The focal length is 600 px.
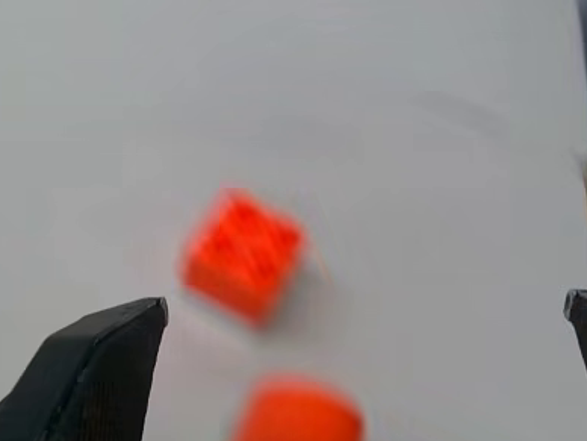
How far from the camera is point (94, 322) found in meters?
0.08

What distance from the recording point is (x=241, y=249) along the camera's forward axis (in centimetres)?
19.1

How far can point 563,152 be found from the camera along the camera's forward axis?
0.32 meters

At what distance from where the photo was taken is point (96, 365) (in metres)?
0.07

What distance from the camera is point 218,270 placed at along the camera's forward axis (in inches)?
7.37

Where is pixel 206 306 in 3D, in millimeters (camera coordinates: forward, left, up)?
(211, 31, -31)

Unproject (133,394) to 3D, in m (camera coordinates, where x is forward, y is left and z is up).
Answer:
(0.084, 0.023, -0.025)

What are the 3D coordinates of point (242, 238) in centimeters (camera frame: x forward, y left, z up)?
(19.3, 1.6, -0.6)

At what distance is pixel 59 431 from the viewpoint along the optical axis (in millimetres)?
63

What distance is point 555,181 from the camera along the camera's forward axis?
1.000 feet

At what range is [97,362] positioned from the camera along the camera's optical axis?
7.3 cm

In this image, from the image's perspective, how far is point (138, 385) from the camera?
0.286ft
